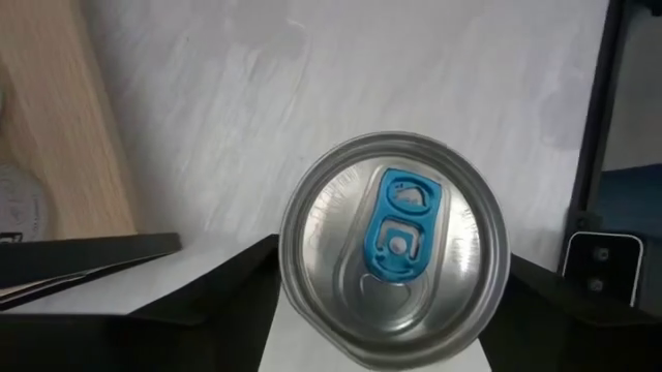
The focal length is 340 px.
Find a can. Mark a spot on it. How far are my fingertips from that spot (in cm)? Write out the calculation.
Where the fingertips would meet: at (365, 247), depth ~ 11.0 cm
Can: at (394, 254), depth ~ 7.5 cm
Ahead = object depth - fingertip depth = 7.5 - 11.0 = -3.5 cm
Right of the fingertips ~ 0.4 cm
Down from the fingertips ~ -0.4 cm
Total distance = sqrt(ahead**2 + right**2 + down**2) = sqrt((-3.5)**2 + 0.4**2 + (-0.4)**2) = 3.5 cm
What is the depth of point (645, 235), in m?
0.180
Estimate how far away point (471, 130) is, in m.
0.226
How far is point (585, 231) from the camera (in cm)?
21.1
